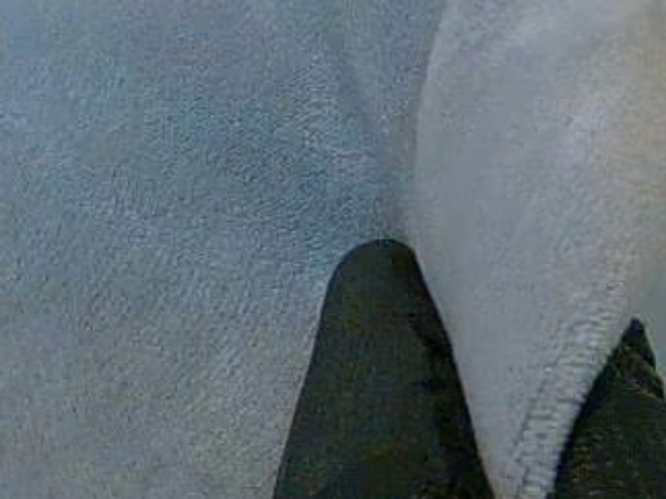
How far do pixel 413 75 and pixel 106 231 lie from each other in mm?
41

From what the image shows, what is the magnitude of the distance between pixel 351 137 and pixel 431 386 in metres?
0.044

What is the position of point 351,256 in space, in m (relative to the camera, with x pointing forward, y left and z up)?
(0.084, -0.002, -0.001)

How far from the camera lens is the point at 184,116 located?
108 mm

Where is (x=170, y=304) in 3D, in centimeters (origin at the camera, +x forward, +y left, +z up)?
(9.9, 1.9, -0.6)

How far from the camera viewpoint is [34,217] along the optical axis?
0.104 metres

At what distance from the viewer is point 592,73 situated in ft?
0.235

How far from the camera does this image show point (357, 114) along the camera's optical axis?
10.1 centimetres

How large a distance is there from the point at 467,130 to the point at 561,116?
0.035 ft

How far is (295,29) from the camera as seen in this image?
0.349 ft

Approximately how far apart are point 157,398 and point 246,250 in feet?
0.066

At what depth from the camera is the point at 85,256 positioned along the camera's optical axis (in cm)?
10.2

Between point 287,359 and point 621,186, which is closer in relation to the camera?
point 621,186

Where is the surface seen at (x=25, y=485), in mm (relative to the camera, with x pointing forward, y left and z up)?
(88, 31, -24)

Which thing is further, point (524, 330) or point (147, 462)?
point (147, 462)

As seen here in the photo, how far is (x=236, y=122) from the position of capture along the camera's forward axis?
10.7cm

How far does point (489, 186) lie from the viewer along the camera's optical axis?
7.3 centimetres

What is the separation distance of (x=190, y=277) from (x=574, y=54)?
0.052 metres

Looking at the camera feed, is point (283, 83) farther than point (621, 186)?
Yes

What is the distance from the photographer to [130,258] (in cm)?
10.2

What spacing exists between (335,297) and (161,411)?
2.6 cm
